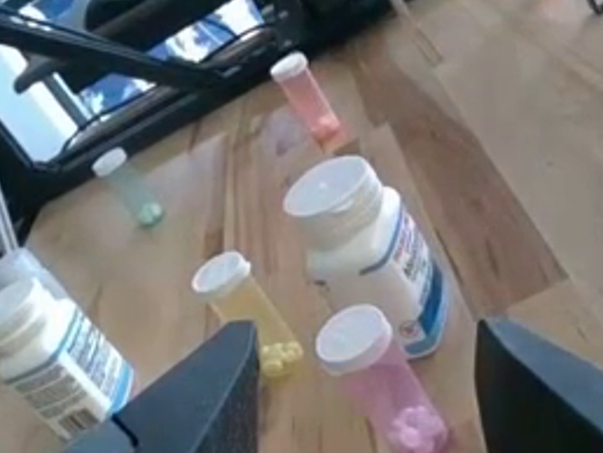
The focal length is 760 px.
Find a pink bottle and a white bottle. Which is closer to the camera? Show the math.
Pink bottle: at (363, 356), depth ≈ 25.2 cm
White bottle: at (372, 267), depth ≈ 29.0 cm
Compare the depths: 25.2 < 29.0
Closer: pink bottle
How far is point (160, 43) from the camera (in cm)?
103.3
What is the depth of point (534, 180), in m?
0.39
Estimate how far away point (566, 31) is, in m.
0.50
